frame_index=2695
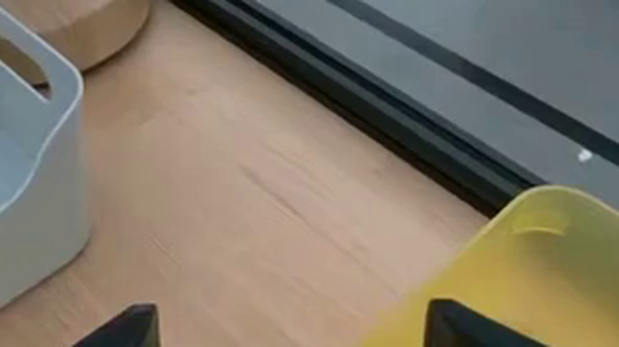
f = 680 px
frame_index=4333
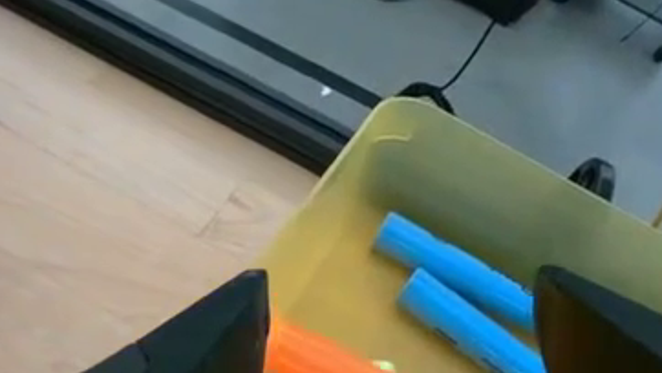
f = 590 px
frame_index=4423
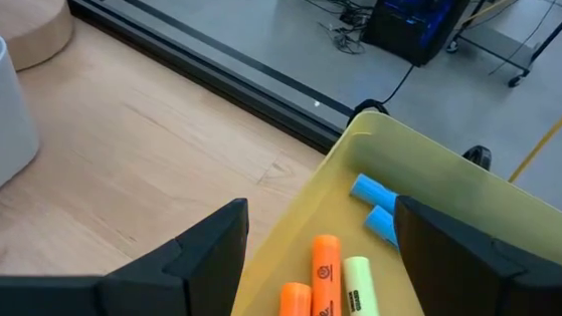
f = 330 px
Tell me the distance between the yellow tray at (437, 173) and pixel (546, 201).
175.9 centimeters
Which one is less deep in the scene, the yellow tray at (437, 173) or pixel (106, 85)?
The yellow tray at (437, 173)
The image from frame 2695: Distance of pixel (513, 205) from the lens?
23.2 centimeters
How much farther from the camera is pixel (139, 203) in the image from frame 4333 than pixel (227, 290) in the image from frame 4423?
16.6 centimeters
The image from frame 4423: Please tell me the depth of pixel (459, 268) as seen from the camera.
7.0 centimeters
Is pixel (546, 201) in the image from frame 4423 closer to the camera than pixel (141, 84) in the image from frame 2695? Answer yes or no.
No
